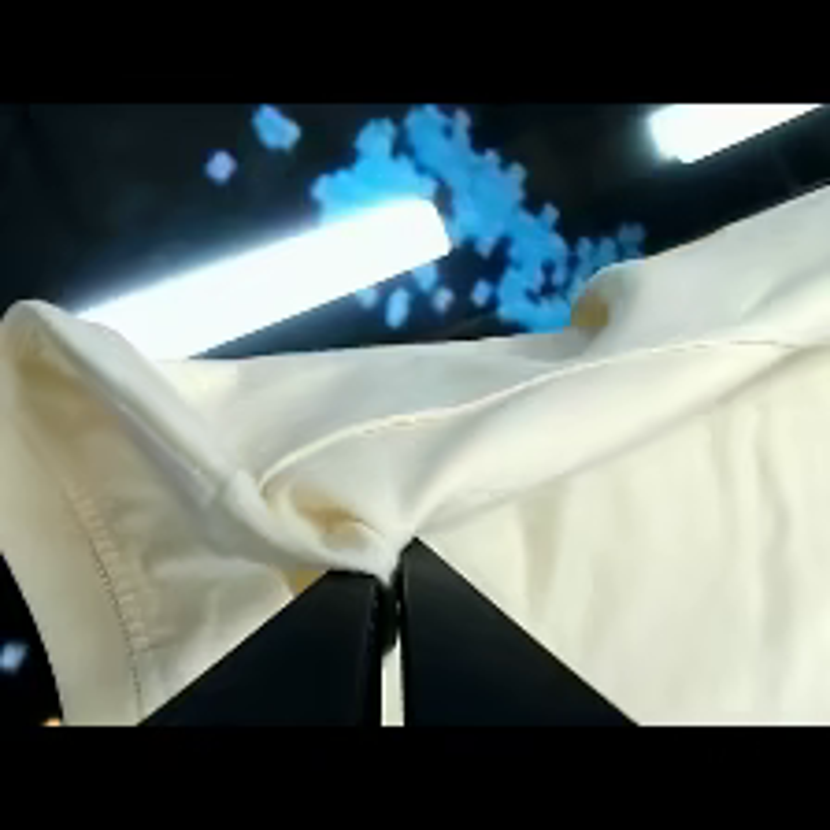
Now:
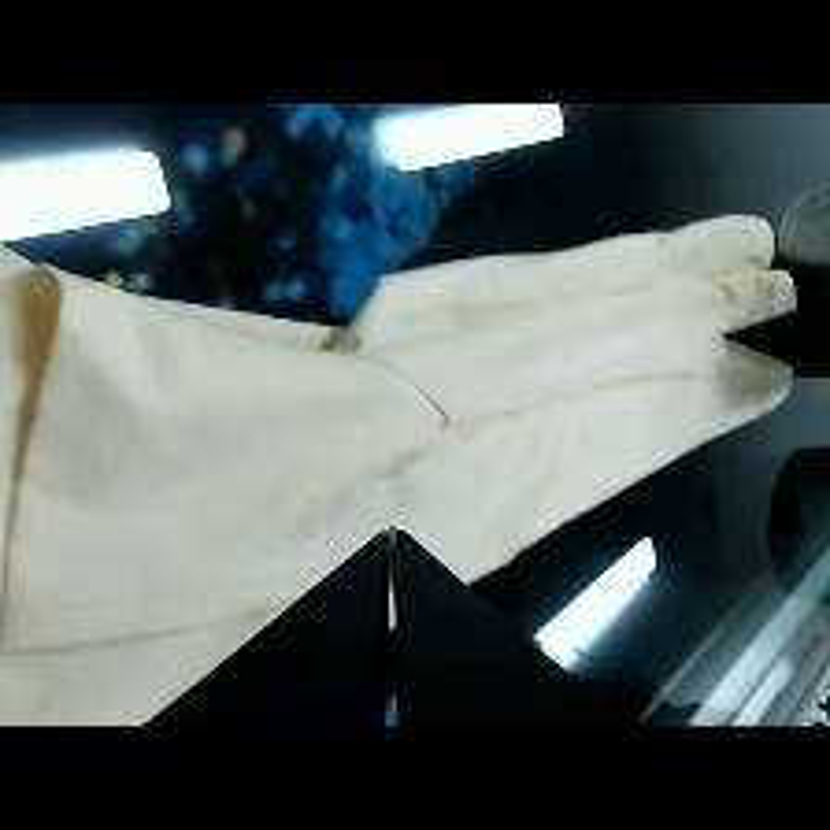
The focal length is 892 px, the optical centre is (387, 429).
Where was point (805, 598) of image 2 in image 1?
out of view
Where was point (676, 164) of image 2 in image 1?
out of view
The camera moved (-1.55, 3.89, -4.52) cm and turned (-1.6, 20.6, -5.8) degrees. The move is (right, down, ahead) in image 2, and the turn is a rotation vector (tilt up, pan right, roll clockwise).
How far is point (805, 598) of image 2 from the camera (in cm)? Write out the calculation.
Same point in image 1: out of view, so can't triangulate
Estimated depth ≈ 82.5 cm
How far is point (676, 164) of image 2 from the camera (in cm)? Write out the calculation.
Same point in image 1: out of view, so can't triangulate
Estimated depth ≈ 64.3 cm
